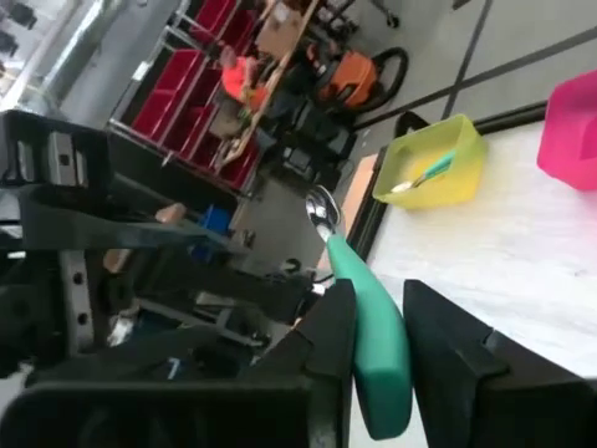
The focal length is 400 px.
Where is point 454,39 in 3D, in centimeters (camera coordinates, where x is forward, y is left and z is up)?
(260.7, -105.1, 124.3)

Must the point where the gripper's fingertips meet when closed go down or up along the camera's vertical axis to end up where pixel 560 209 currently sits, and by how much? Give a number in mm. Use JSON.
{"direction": "up", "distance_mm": 37}

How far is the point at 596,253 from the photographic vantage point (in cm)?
39.8

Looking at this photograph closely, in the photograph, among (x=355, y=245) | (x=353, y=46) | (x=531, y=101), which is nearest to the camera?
(x=355, y=245)

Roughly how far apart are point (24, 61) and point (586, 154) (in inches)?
191.15

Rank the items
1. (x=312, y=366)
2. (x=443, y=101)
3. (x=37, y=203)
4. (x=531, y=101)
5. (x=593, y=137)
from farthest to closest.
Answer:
(x=443, y=101) > (x=531, y=101) > (x=593, y=137) > (x=37, y=203) > (x=312, y=366)

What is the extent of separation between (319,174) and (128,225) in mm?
2967

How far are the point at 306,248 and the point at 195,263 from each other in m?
2.500

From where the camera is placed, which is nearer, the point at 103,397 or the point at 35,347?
the point at 103,397

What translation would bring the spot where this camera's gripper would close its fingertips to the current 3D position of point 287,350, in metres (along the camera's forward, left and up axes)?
(-0.041, 0.023, -0.002)

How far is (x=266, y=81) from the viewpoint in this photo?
323.6cm

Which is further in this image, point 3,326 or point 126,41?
point 126,41

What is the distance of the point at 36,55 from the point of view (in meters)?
4.077

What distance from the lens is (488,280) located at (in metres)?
0.505

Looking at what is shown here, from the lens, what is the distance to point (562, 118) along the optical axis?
46.1 cm

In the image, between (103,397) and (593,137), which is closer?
(103,397)

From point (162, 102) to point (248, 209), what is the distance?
141.5 cm

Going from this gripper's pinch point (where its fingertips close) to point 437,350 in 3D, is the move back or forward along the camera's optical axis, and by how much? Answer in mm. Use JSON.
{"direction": "back", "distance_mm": 35}

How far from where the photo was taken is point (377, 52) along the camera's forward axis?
362.1 centimetres

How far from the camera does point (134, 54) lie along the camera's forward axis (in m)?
4.536

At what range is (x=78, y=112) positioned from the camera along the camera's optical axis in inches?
169.92

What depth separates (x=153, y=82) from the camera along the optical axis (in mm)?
4437

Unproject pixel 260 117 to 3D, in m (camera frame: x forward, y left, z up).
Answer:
(3.073, 0.276, 0.800)

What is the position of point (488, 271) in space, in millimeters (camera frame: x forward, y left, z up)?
(511, -252, -64)

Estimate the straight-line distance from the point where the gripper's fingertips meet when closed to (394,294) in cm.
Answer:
56.9

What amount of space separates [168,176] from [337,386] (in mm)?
4481

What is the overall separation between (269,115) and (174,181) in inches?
63.20
